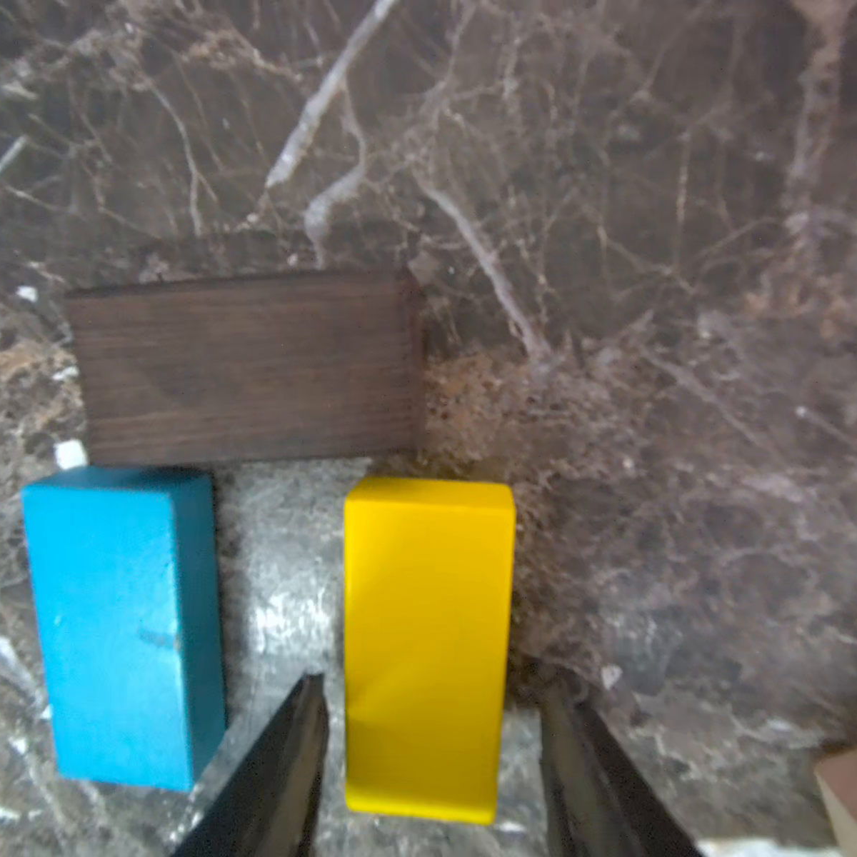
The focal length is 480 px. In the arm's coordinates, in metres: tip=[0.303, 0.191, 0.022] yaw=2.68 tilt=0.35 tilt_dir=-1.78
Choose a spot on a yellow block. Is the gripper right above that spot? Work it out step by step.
Yellow block: at (430, 595)
Spot straight below the gripper: (433, 704)
Error right in the picture ≈ 0.000 m
Error up in the picture ≈ 0.025 m
Picture right, in the arm's axes = (cos(yaw), sin(yaw)) = (cos(2.68), sin(2.68)) = (-0.895, 0.445)
Picture up, in the arm's axes = (-sin(yaw), cos(yaw)) = (-0.445, -0.895)
Move = error right × picture right + error up × picture up = 0.000 × (-0.895, 0.445) + 0.025 × (-0.445, -0.895) = (-0.011, -0.022) m
Target = tip + move = (0.303, 0.191) + (-0.011, -0.022) = (0.292, 0.169) m
Length of the move = √((-0.011)² + (-0.022)²) = 0.025 m
Lined up (within 0.02 m)? 0.025 ≥ 0.02, so no
